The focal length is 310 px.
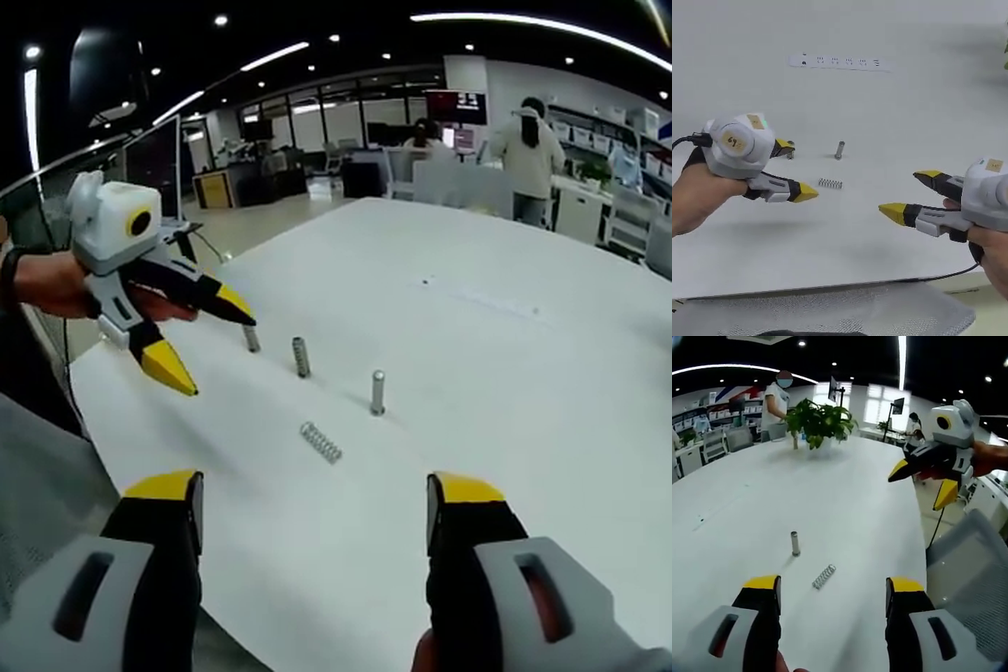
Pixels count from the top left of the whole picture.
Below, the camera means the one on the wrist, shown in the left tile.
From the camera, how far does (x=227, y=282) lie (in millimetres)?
644

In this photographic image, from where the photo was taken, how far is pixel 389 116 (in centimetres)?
483.0

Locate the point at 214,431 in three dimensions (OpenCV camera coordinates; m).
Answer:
(-0.141, 0.112, 0.328)

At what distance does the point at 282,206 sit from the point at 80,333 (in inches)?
134.09

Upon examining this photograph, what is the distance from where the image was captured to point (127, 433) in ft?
1.07

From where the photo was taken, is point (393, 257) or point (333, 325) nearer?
point (333, 325)

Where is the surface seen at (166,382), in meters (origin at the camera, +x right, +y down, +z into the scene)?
(-0.122, 0.034, 0.198)

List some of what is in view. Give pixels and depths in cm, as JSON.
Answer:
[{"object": "spring", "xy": [320, 441], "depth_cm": 30.8}]

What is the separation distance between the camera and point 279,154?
4.72 m

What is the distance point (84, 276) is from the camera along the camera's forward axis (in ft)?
0.63

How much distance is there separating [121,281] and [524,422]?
1.410 ft

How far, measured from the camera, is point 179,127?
43.8 cm

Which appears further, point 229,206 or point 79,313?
point 229,206

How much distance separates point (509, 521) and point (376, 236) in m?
0.79

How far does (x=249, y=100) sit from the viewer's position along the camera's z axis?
15.444ft

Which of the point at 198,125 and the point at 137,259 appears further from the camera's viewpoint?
the point at 198,125

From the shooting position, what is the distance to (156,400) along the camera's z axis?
372mm

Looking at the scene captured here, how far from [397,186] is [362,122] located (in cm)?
394.1
